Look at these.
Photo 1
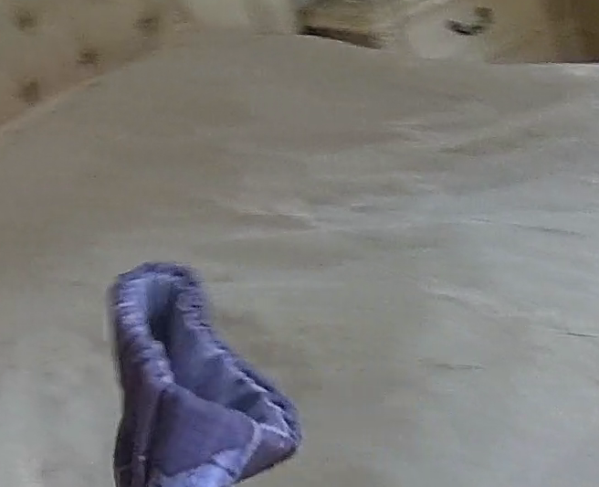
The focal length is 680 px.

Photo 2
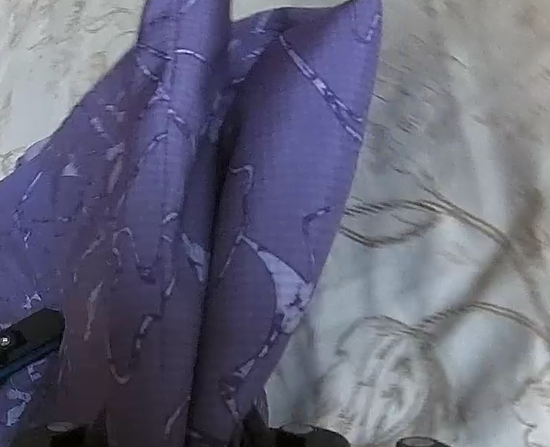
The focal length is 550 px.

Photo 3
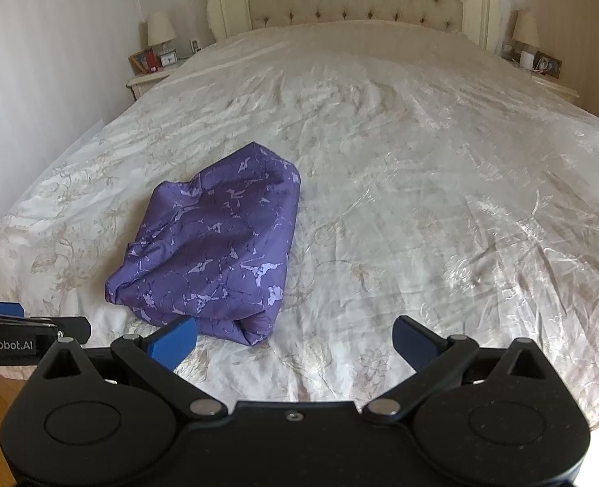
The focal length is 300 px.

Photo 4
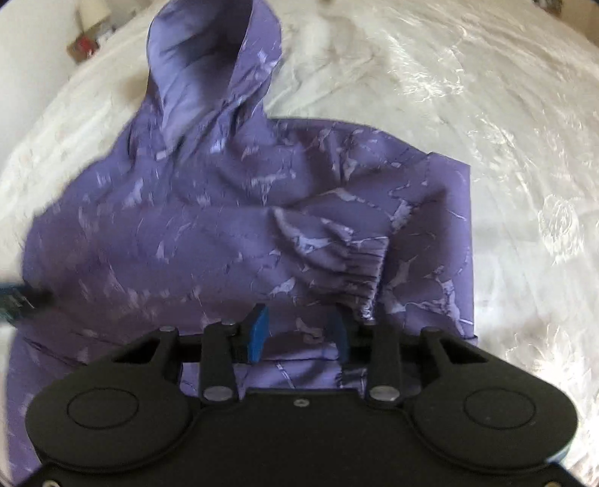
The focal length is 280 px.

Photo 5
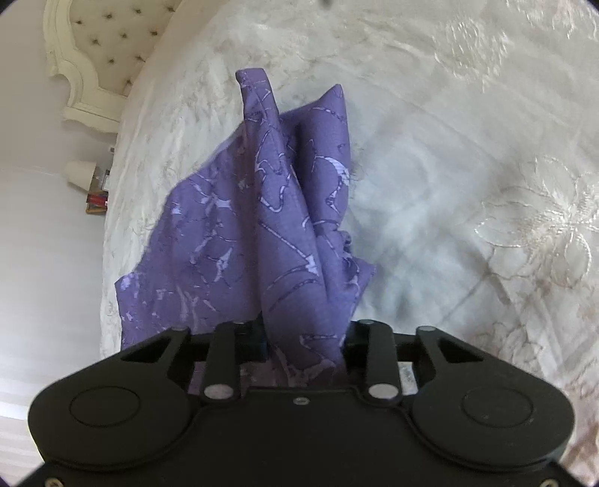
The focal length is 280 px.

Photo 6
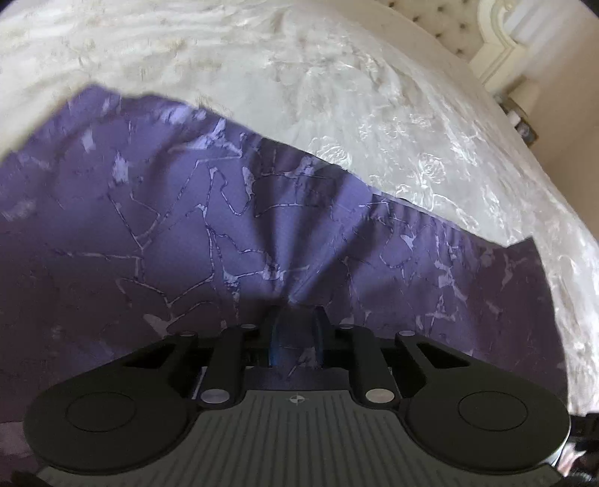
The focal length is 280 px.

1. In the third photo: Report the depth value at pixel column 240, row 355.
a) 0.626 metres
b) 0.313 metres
b) 0.313 metres
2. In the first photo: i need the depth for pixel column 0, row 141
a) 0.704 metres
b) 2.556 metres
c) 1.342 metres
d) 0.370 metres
c) 1.342 metres
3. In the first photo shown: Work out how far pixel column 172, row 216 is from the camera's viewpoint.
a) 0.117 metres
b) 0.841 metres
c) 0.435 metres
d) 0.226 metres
b) 0.841 metres
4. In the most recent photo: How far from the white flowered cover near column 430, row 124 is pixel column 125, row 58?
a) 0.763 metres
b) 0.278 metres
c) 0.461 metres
c) 0.461 metres
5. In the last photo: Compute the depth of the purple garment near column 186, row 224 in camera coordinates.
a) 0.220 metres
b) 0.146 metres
b) 0.146 metres
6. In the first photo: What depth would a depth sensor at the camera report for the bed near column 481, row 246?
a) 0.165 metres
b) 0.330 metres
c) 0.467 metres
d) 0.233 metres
c) 0.467 metres
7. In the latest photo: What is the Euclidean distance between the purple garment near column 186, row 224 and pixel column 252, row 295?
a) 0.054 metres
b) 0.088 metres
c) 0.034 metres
a) 0.054 metres
